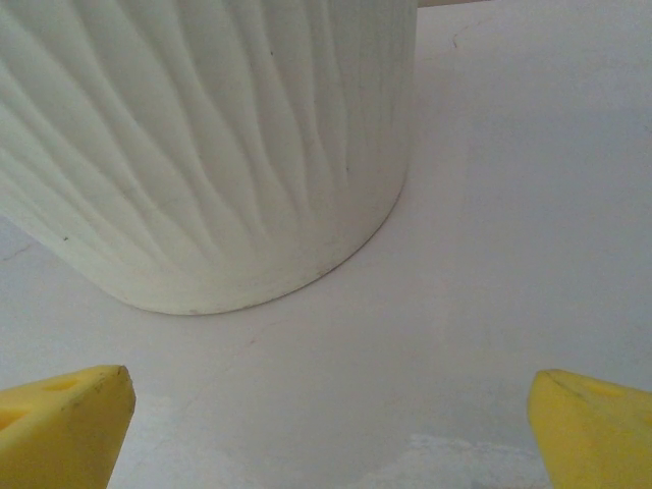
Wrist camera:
Depth check: which is nearer the camera, point (634, 287) or point (60, 118)?
=> point (60, 118)
Now determine: point (464, 153) or point (308, 431), which is farther from the camera?
=> point (464, 153)
Now find how far point (266, 229) is from point (187, 242). Answer in meters. No need to be exact. Just the number.
=> 0.03
Of point (38, 192) and point (266, 229), which has the smaller depth?
=> point (38, 192)
please estimate depth for point (187, 242)
Answer in meters. No need to be exact. Just the number.
=> 0.15
What's the 3D distance point (60, 118) to point (308, 431) in meters? No need to be exact. Just the number.
=> 0.13
